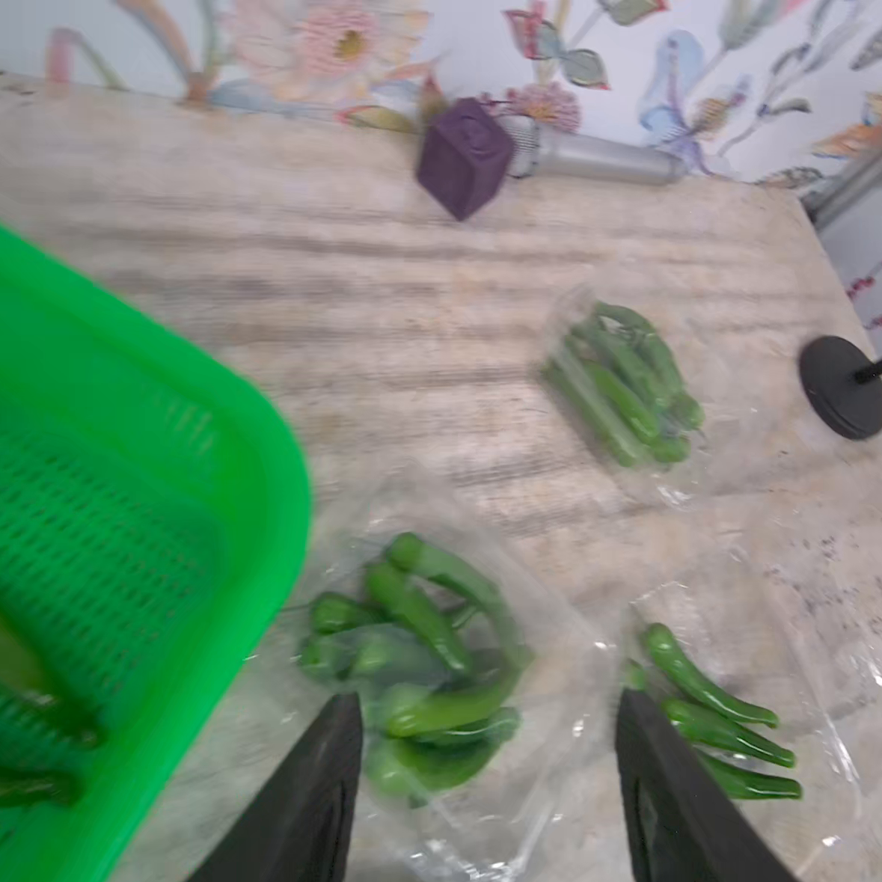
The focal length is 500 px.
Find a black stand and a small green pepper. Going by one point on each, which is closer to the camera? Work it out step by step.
Black stand: pixel (841, 381), depth ≈ 52.0 cm
Small green pepper: pixel (661, 643), depth ≈ 33.1 cm
Comparison: 33.1 < 52.0
Answer: small green pepper
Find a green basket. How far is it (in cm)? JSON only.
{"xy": [13, 435], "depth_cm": 26.1}
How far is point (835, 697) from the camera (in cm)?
39.3
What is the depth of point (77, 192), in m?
0.32
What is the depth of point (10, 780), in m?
0.21
